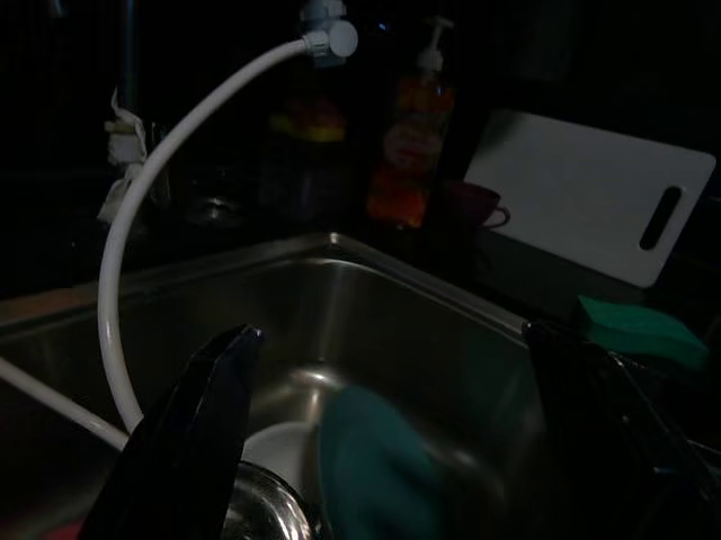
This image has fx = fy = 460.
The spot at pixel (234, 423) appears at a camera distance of 9 cm.
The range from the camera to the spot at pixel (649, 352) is 45 cm.
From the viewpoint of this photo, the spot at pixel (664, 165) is 60 cm away.
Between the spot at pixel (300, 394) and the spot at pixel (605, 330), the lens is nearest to the spot at pixel (605, 330).
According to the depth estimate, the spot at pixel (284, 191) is 57 cm from the camera.
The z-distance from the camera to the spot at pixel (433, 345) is 53 cm.
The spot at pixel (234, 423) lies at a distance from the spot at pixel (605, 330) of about 44 cm.
